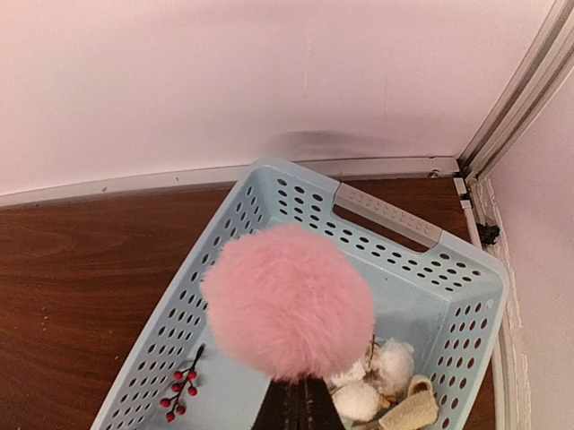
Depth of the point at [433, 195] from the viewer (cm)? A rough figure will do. About 30 centimetres from the camera.
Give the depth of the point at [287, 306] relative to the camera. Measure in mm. Depth: 82 millimetres.
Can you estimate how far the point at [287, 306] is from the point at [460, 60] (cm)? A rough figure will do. Around 25 centimetres, point to point.
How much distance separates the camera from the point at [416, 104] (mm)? 261 millimetres.
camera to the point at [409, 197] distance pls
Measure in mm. Close to 302 millimetres.
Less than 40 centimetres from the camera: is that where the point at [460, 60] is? Yes
